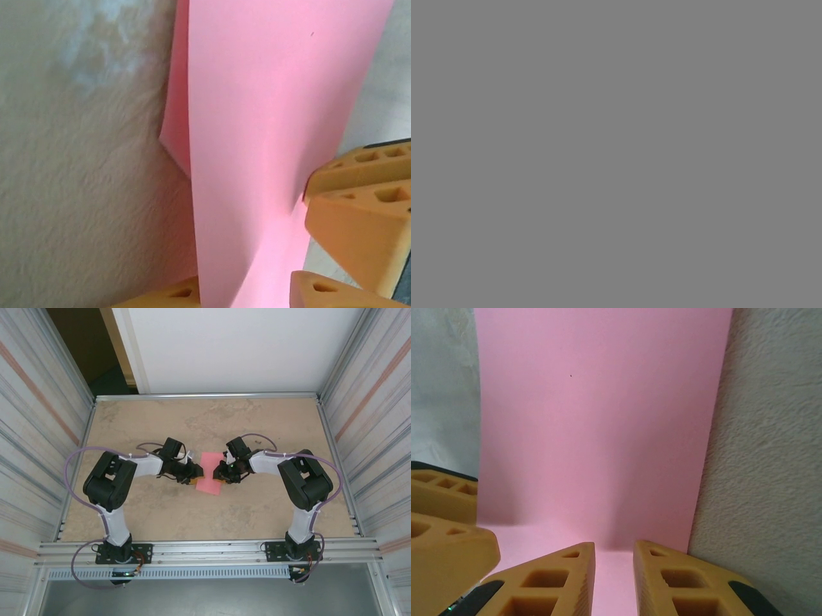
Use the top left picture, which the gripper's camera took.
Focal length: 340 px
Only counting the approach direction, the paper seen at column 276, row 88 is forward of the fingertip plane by 2.7 cm.
